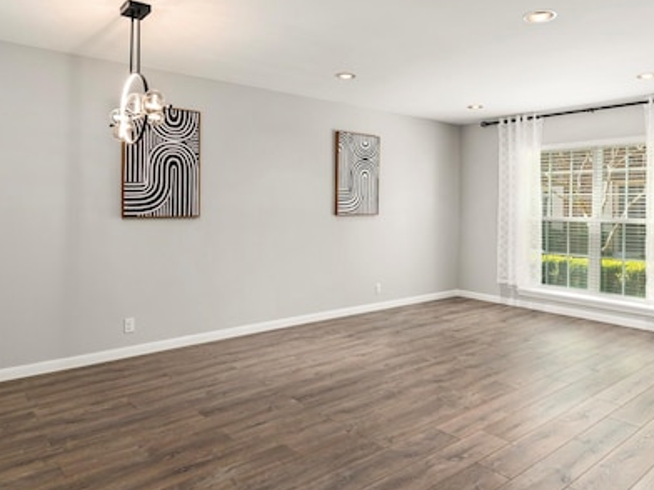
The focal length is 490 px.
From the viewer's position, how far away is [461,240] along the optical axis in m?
7.11

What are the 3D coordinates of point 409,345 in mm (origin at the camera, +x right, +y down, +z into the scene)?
(791, 936, 4676)

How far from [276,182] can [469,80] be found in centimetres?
221

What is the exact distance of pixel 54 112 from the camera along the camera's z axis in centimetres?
395

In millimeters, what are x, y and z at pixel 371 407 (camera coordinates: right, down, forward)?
(301, 1052, 3300)

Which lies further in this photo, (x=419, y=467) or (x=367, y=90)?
(x=367, y=90)

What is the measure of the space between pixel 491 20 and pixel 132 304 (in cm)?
363

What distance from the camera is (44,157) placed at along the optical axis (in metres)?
3.93

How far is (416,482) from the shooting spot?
2417mm

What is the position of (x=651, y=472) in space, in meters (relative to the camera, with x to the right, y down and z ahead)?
(1.62, 1.13, 2.44)

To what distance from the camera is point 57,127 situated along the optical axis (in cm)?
397

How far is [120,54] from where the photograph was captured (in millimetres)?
3974

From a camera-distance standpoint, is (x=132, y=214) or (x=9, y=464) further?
(x=132, y=214)

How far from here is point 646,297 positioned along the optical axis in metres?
5.06

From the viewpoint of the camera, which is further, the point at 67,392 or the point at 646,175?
the point at 646,175

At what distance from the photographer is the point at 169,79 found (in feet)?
14.5

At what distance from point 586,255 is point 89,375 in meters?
5.33

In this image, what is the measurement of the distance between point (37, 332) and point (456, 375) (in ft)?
10.6

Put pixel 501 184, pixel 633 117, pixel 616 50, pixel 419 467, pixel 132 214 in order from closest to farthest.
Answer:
pixel 419 467, pixel 616 50, pixel 132 214, pixel 633 117, pixel 501 184

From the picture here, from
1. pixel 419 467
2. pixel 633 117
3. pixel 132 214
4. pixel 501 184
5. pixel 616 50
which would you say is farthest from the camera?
pixel 501 184

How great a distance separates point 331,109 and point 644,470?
14.4ft

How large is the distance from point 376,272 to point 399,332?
1.17 meters

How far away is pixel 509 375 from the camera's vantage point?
384 centimetres
